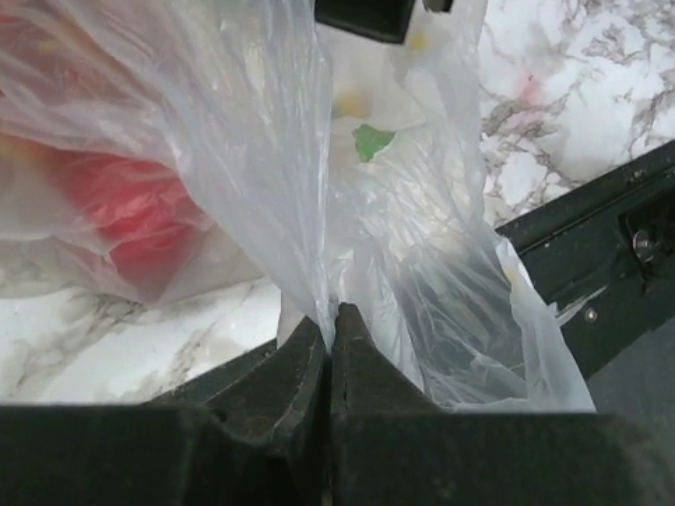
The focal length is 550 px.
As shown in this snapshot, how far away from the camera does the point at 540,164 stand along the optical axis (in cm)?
46.7

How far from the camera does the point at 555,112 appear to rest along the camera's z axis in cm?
48.3

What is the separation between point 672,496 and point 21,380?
12.73 inches

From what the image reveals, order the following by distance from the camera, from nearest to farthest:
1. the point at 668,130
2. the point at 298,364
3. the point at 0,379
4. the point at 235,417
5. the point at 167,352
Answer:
1. the point at 235,417
2. the point at 298,364
3. the point at 0,379
4. the point at 167,352
5. the point at 668,130

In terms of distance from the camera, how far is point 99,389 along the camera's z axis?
1.002ft

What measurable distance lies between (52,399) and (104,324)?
4.5 cm

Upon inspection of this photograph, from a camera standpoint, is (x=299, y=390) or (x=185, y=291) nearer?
(x=299, y=390)

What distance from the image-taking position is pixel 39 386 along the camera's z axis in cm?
29.4

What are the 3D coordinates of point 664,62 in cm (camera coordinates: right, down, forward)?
(34.9, -20.4, 56.2)

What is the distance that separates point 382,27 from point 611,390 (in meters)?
0.412

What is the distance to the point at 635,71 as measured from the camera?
0.539 m

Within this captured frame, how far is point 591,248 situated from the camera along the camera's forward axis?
0.483 m

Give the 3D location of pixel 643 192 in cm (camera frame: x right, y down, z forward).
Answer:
(30.3, -6.0, 52.5)

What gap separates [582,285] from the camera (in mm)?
472

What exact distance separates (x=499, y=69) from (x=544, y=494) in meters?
0.479

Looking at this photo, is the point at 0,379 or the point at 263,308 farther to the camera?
the point at 263,308

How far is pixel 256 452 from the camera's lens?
43 millimetres
